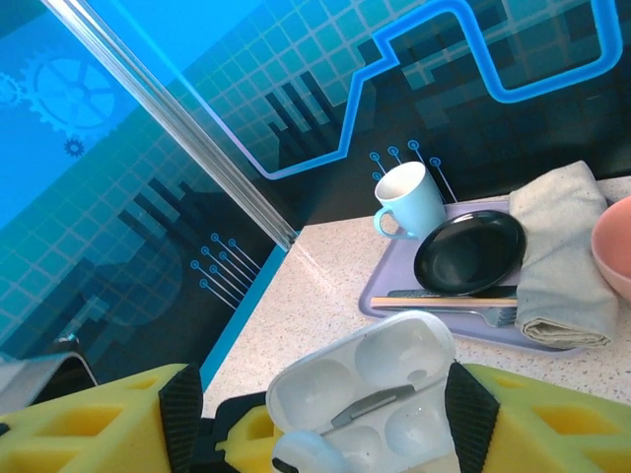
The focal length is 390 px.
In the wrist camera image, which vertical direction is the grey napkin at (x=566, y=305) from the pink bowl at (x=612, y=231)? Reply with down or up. down
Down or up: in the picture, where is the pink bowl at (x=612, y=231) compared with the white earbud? up
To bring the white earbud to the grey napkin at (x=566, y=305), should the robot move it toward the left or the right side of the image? right
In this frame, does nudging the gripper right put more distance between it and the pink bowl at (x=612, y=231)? no
